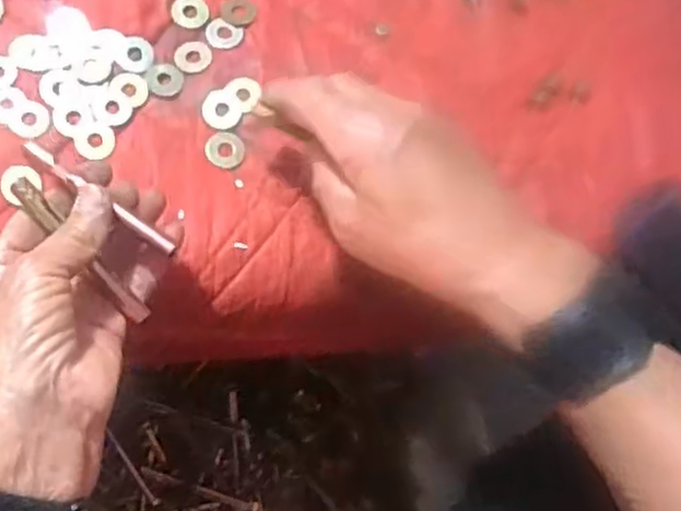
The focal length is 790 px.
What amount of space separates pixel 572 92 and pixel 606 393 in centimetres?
23.6

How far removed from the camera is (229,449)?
69.6 centimetres

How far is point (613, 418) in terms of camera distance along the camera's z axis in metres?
0.336

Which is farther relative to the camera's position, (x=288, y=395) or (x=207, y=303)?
(x=288, y=395)

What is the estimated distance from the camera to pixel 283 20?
477 millimetres

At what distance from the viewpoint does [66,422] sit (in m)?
0.298

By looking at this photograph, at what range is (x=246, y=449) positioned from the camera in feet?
2.317

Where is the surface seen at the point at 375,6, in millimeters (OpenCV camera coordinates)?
(17, -150, 500)

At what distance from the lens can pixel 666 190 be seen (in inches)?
13.08

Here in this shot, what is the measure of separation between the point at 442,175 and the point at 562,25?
228 millimetres

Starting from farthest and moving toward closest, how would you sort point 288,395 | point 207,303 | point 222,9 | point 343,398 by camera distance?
point 343,398, point 288,395, point 222,9, point 207,303

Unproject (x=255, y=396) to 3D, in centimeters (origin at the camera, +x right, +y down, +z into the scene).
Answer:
(-8.2, 13.3, 72.8)

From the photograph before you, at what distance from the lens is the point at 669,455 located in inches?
12.98

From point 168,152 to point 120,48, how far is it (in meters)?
0.070

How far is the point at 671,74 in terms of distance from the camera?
529 mm

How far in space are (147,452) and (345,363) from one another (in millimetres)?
248

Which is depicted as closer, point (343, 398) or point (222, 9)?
point (222, 9)

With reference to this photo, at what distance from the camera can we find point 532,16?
1.718ft

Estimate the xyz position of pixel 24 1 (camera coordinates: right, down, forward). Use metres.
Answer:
(-0.184, -0.148, 0.442)

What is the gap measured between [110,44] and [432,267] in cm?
23.1

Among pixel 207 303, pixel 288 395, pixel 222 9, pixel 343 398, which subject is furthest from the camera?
pixel 343 398

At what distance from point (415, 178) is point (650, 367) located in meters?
0.119
